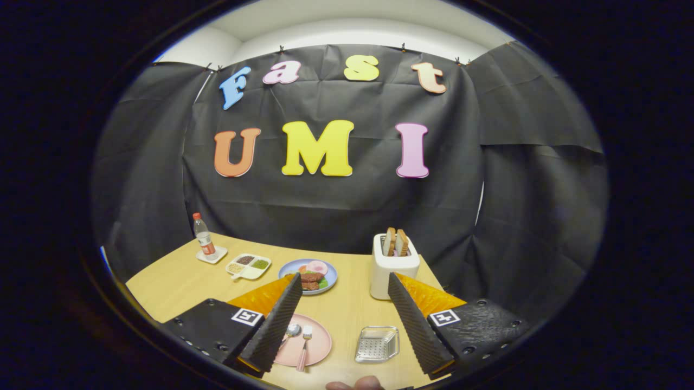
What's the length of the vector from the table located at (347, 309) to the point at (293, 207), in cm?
57 centimeters
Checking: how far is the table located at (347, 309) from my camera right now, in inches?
15 inches
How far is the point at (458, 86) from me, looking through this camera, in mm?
668 millimeters
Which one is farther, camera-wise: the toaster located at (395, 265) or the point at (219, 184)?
The point at (219, 184)
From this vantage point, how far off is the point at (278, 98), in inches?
28 inches
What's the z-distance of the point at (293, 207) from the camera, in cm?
79 centimeters
